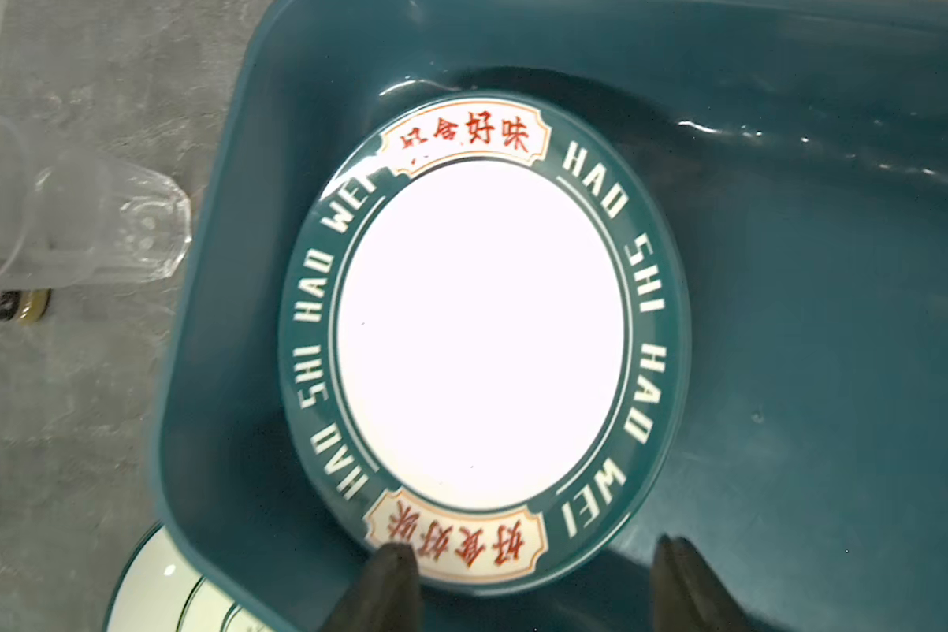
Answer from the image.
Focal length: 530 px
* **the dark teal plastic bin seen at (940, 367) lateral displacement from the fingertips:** 6 in to the right
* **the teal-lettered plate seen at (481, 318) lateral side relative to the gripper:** Left
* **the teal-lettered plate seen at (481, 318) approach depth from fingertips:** 5 in
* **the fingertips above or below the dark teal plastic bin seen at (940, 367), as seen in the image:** Below
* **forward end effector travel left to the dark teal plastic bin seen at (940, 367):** 4 in
